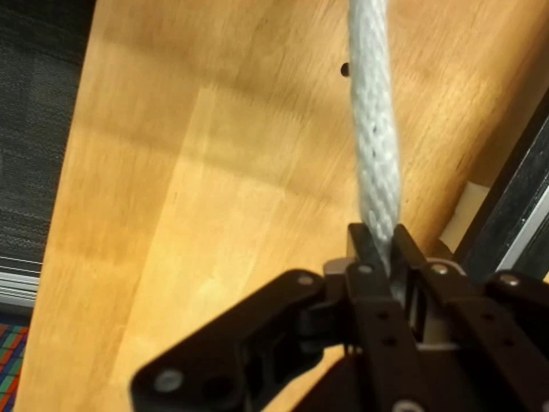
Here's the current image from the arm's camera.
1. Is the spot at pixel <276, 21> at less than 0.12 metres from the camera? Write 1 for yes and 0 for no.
0
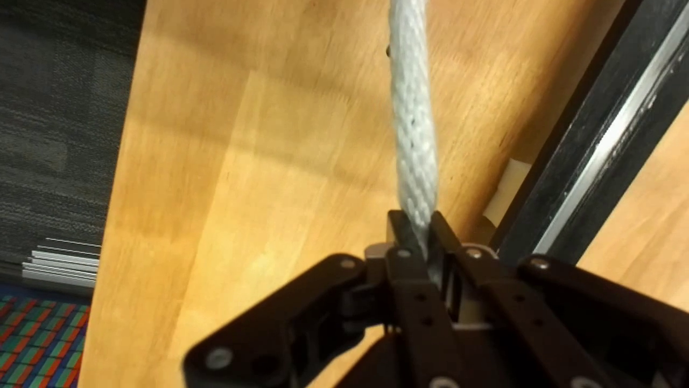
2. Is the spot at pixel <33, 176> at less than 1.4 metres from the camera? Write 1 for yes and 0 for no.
1
